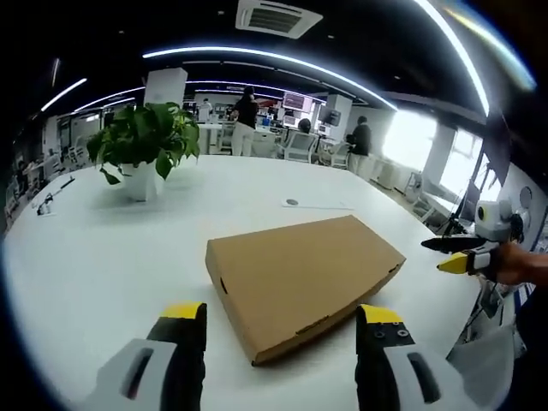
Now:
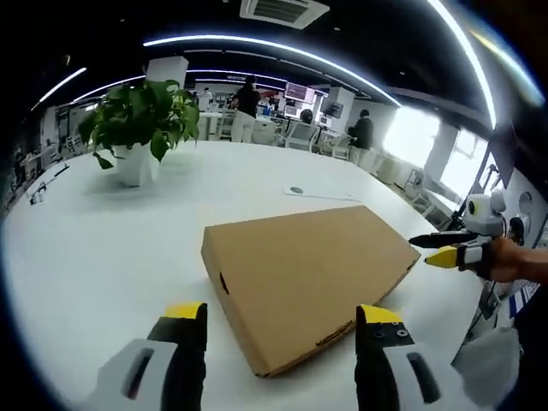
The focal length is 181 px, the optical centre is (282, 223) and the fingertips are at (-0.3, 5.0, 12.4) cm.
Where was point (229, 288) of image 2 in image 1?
[228, 290]
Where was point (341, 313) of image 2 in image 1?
[325, 307]
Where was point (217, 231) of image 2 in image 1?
[219, 244]
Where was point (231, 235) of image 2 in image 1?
[233, 247]
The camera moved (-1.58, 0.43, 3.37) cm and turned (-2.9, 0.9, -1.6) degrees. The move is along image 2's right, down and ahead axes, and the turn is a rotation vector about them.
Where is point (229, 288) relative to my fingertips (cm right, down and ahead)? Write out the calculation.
In image 1: (228, 290)
Lens distortion: small
Without the rotation = (228, 290) rotated by (2.9, -0.9, 1.6) degrees = (224, 279)
Shift in y = 279 - 288 = -9 px, too small to triangulate
Depth by eye ≈ 13.8 cm
Right of the camera ≈ -4.3 cm
Down from the camera ≈ 5.4 cm
Offset = (right, down, depth) - fingertips = (-4.3, 5.4, 13.8) - (-0.3, 5.0, 12.4) = (-4.0, 0.4, 1.4) cm
Would closing now pinch that exact spot? maybe
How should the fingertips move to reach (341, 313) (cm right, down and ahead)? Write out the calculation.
In image 1: (325, 307)
Lens distortion: too large to triangulate
Depth by eye ≈ 13.6 cm
Right of the camera ≈ 5.1 cm
Down from the camera ≈ 7.8 cm
Offset = (right, down, depth) - fingertips = (5.1, 7.8, 13.6) - (-0.3, 5.0, 12.4) = (5.4, 2.8, 1.2) cm
Would closing now pinch that exact spot? no
